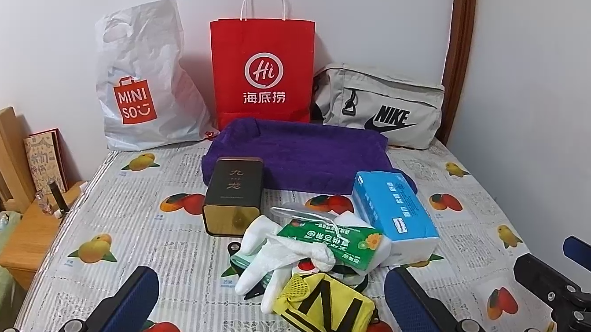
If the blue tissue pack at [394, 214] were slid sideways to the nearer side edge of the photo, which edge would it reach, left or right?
right
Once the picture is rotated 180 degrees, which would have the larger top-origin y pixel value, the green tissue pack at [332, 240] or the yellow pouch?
the green tissue pack
